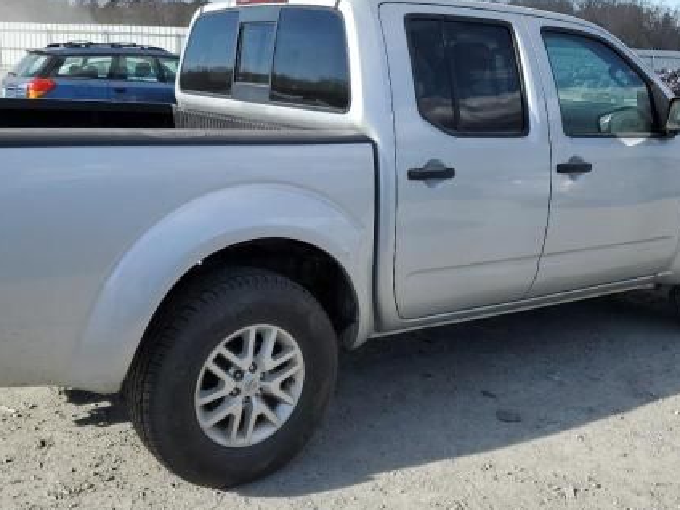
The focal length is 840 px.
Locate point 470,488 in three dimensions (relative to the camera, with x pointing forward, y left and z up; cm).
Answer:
(343, -52, -94)

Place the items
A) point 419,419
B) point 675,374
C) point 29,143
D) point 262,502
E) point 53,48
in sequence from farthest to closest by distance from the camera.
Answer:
point 53,48 → point 675,374 → point 419,419 → point 262,502 → point 29,143

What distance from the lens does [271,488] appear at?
3365mm

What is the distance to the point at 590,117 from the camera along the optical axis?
433 centimetres

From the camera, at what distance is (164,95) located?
13.0 meters

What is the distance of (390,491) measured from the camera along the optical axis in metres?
3.37

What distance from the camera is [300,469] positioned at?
353 cm

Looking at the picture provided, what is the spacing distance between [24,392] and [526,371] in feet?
8.65

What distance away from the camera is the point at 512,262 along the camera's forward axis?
4.06 m

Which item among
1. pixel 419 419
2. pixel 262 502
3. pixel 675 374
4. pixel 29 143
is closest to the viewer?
pixel 29 143

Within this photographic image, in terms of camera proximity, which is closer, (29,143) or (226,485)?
(29,143)

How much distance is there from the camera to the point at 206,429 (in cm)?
320

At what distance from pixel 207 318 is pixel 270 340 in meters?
0.32

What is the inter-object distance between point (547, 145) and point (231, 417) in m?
2.00

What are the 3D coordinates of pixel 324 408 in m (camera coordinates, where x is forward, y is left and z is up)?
(3.51, 0.06, -0.64)

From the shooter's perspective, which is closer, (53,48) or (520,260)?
(520,260)

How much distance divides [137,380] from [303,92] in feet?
5.17

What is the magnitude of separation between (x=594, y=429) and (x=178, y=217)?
226 centimetres

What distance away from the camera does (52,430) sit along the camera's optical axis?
12.1 feet

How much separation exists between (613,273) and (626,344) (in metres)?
0.75

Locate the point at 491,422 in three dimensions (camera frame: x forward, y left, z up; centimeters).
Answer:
(403, -72, -79)

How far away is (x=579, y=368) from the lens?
4.76 meters
